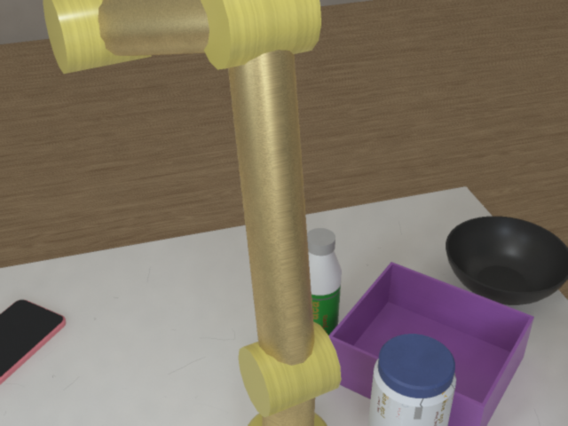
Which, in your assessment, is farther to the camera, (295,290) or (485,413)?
(485,413)

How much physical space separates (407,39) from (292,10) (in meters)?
3.319

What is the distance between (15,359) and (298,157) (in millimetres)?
443

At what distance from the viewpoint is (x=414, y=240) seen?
3.376 ft

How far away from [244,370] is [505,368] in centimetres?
26.6

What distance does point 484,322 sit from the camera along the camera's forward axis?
86.2cm

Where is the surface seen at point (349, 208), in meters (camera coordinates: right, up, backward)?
(0.091, 0.007, -1.089)

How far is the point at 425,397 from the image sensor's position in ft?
2.172

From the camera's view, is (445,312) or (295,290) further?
(445,312)

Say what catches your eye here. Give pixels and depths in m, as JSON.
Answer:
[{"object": "bin", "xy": [441, 319], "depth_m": 0.894}, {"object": "bowl", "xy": [507, 259], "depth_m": 0.988}]

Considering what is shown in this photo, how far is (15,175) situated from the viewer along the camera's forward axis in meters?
2.722

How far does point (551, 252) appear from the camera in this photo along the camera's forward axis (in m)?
0.960

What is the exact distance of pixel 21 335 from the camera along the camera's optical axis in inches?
34.20

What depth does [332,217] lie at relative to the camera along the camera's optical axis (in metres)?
1.069

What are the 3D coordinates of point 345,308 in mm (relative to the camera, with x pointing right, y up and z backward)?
(73, -113, -922)

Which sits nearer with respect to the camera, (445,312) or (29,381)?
(29,381)

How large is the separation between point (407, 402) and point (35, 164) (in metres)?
2.358

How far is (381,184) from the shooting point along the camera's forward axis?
2696mm
